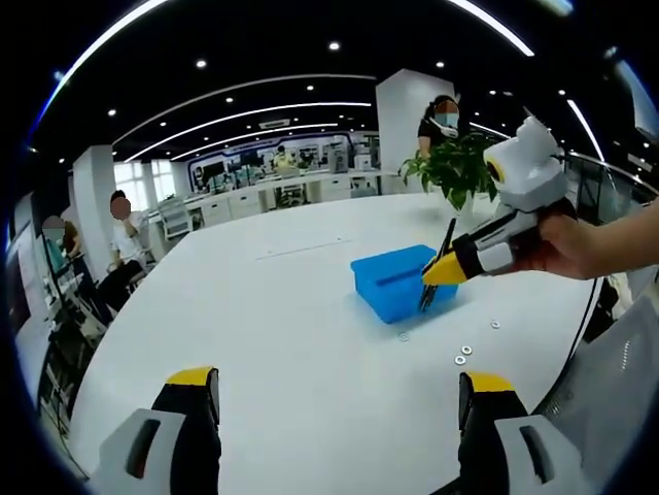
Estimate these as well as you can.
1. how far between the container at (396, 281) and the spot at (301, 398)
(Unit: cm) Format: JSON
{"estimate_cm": 26.6}
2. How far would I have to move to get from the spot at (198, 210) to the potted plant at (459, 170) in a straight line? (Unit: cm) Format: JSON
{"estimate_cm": 282.2}
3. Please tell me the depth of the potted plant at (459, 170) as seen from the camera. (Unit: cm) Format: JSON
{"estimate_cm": 53.5}
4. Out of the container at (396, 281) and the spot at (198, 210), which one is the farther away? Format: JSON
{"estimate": "spot at (198, 210)"}
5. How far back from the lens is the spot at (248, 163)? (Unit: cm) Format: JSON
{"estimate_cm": 442.0}
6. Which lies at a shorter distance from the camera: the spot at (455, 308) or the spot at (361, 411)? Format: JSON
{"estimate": "spot at (361, 411)"}
